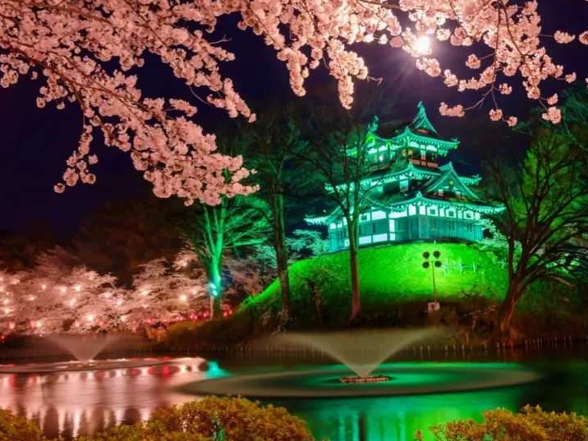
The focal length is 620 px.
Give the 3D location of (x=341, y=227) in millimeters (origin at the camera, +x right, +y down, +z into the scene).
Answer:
(3966, 622, 52171)

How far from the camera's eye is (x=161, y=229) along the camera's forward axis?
48648 millimetres

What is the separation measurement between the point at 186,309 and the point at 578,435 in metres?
43.6

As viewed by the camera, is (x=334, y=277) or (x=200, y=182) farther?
(x=334, y=277)

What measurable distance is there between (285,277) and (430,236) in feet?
41.7

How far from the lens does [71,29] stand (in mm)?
9066

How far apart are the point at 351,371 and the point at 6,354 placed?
94.8 ft

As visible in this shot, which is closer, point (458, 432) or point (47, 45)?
point (458, 432)

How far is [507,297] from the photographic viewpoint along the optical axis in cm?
3363

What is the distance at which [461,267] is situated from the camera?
43976mm

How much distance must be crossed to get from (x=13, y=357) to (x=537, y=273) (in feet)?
110

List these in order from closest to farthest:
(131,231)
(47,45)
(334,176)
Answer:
(47,45) → (334,176) → (131,231)

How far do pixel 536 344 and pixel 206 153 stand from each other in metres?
28.6

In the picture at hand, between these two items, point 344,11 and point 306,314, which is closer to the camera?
point 344,11

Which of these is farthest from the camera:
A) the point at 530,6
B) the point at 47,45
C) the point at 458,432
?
the point at 47,45

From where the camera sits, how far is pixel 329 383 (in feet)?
60.0

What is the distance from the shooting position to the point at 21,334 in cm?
4645

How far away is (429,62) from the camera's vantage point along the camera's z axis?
728 centimetres

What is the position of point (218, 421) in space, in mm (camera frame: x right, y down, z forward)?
(-809, 2170, 6735)

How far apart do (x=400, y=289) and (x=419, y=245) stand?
456 centimetres

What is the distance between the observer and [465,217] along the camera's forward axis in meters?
50.1

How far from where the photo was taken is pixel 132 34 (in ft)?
28.5

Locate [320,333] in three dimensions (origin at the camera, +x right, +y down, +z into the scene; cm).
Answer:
(165, 696, 3822)
